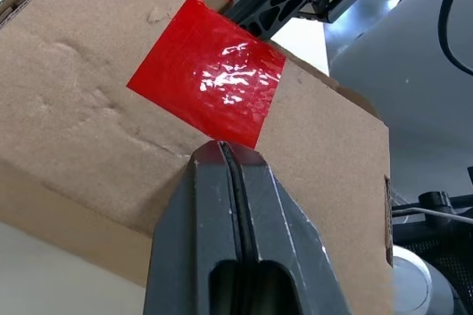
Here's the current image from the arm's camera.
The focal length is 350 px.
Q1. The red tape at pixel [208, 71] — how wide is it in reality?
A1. Approx. 1.8 inches

